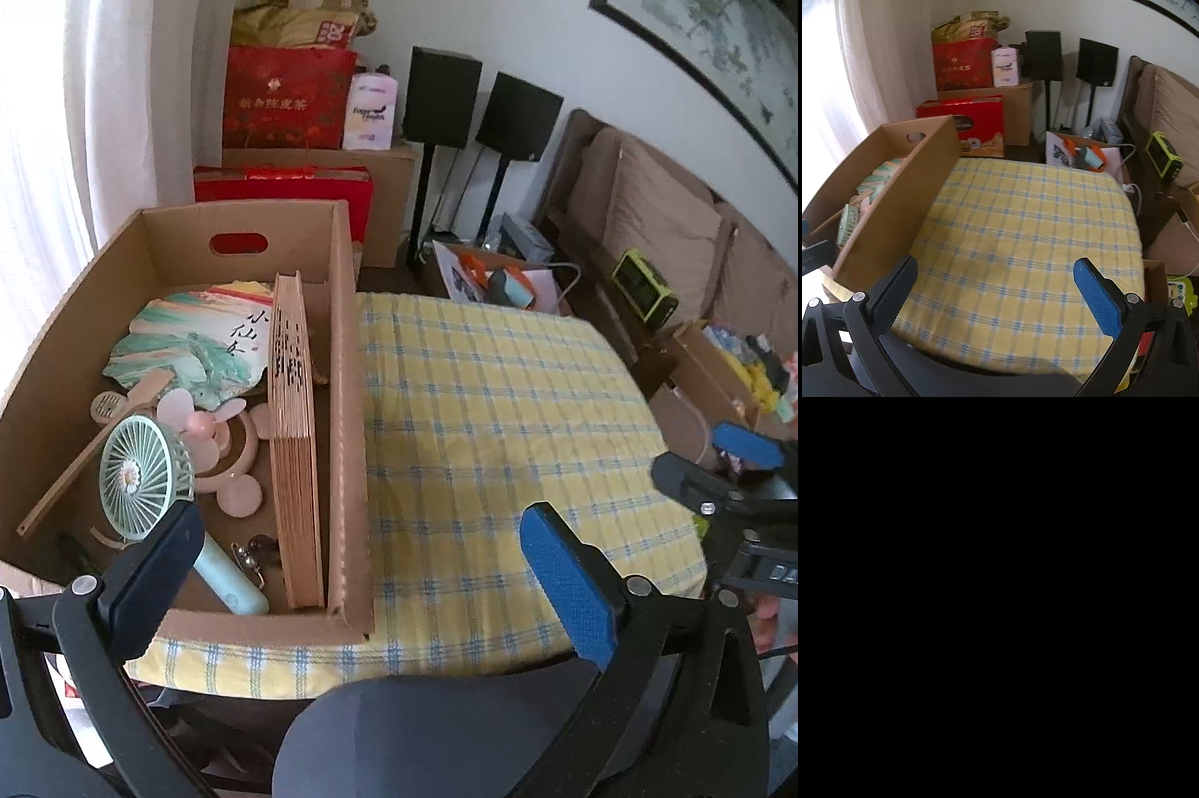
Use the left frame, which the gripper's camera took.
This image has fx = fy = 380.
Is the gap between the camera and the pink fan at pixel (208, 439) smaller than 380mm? yes
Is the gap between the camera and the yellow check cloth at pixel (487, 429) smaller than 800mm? yes
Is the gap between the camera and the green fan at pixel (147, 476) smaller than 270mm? yes
